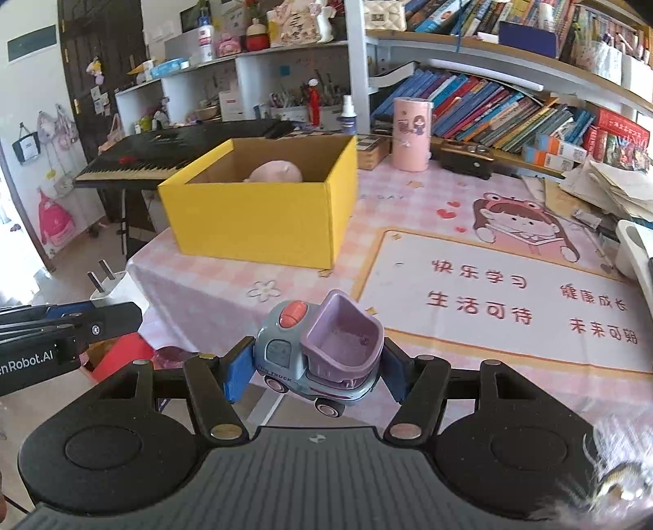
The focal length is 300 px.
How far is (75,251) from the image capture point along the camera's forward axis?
195.1 centimetres

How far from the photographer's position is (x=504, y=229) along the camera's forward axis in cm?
43.0

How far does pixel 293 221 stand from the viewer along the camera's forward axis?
1.131 feet

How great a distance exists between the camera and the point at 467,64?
61.8 centimetres

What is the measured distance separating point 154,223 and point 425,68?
145.6cm

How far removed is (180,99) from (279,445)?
1.339m

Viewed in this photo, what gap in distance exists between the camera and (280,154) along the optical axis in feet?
1.667

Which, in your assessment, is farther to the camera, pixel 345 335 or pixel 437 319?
pixel 437 319

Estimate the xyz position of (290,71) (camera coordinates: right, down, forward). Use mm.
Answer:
(-88, -737, 949)

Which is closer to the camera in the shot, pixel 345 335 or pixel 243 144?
pixel 345 335

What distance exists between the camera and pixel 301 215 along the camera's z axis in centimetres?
33.6

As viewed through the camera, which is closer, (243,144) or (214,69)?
(243,144)

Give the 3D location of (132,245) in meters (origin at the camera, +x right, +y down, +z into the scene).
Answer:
(-0.846, -0.119, 1.232)

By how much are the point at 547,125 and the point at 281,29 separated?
739mm

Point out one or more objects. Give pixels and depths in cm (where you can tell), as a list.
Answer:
- open yellow cardboard box (261,216): 35.1 cm
- grey-and-purple plastic toy truck (323,351)

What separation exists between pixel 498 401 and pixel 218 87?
1405 millimetres

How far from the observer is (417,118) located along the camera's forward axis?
0.545 m

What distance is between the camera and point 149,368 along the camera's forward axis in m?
0.078
